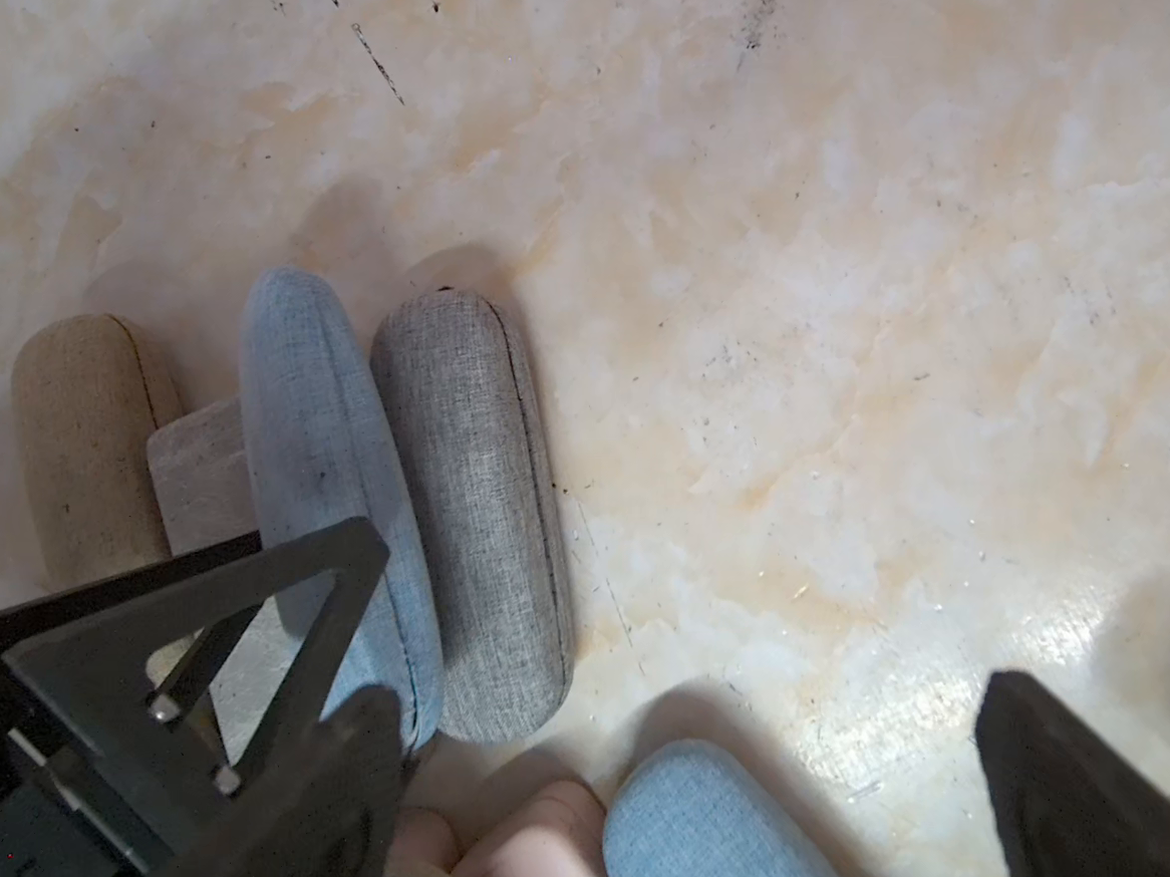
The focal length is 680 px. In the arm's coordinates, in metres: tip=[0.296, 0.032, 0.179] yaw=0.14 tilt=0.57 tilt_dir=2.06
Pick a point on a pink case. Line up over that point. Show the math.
Pink case: at (530, 872)
Spot straight below the gripper: (783, 527)
Offset right in the image ≈ -0.090 m
Offset up in the image ≈ -0.118 m
Image right, in the arm's axes = (cos(yaw), sin(yaw)) = (cos(0.14), sin(0.14)) = (0.990, 0.140)
Image up, in the arm's axes = (-sin(yaw), cos(yaw)) = (-0.140, 0.990)
Move = offset right * image right + offset up * image up = -0.090 * (0.990, 0.140) + (-0.118) * (-0.140, 0.990) = (-0.073, -0.129) m
Goal = tip + move = (0.296, 0.032) + (-0.073, -0.129) = (0.223, -0.097) m
Distance to move = sqrt((-0.073)^2 + (-0.129)^2) = 0.148 m
Lined up already (within 0.02 m)? 0.148 >= 0.02, so no
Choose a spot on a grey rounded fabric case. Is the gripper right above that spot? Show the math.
Grey rounded fabric case: at (450, 353)
Spot straight below the gripper: (783, 527)
Offset right in the image ≈ -0.123 m
Offset up in the image ≈ 0.062 m
Image right, in the arm's axes = (cos(yaw), sin(yaw)) = (cos(0.14), sin(0.14)) = (0.990, 0.140)
Image up, in the arm's axes = (-sin(yaw), cos(yaw)) = (-0.140, 0.990)
Move = offset right * image right + offset up * image up = -0.123 * (0.990, 0.140) + 0.062 * (-0.140, 0.990) = (-0.130, 0.044) m
Goal = tip + move = (0.296, 0.032) + (-0.130, 0.044) = (0.166, 0.076) m
Distance to move = sqrt((-0.130)^2 + 0.044^2) = 0.137 m
Lined up (within 0.02 m)? 0.137 >= 0.02, so no
